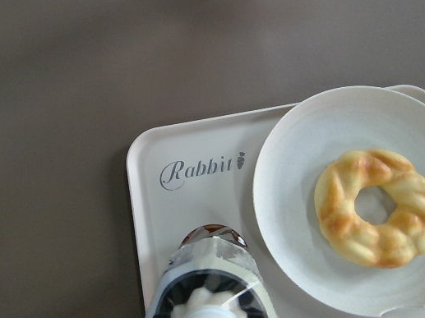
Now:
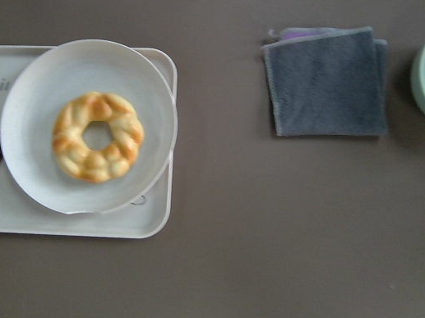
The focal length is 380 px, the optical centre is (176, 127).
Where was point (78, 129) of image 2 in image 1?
[352, 202]
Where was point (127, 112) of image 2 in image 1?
[409, 168]
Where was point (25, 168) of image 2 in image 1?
[290, 264]
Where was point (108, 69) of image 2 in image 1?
[355, 120]
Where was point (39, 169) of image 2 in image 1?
[303, 262]
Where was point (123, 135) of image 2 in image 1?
[419, 198]
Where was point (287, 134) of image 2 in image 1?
out of view
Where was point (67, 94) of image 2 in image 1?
[311, 160]
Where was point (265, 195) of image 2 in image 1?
out of view
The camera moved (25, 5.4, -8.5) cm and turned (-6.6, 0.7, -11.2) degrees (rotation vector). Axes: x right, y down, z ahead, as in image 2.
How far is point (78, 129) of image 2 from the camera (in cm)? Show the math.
Match in image 1: (352, 202)
Lens distortion: small
With the camera's turn undone = (352, 202) rotated by (6.6, -0.7, 11.2) degrees = (330, 189)
Shift in x = 330 - 78 = 252 px
Pixels from centre = 330 - 176 = 154 px
Depth = (focal length * move right - pixels from centre * move ahead) / shift = (380 * 25 - 154 * (-8.5)) / 252 = (9500 - (-1309)) / 252 = 10809 / 252 = 42.9 cm
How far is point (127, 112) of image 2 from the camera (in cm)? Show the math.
Match in image 1: (409, 168)
Lens distortion: small
With the camera's turn undone = (409, 168) rotated by (6.6, -0.7, 11.2) degrees = (392, 167)
Shift in x = 392 - 127 = 265 px
Pixels from centre = 392 - 176 = 216 px
Depth = (focal length * move right - pixels from centre * move ahead) / shift = (380 * 25 - 216 * (-8.5)) / 265 = (9500 - (-1836)) / 265 = 11336 / 265 = 42.8 cm
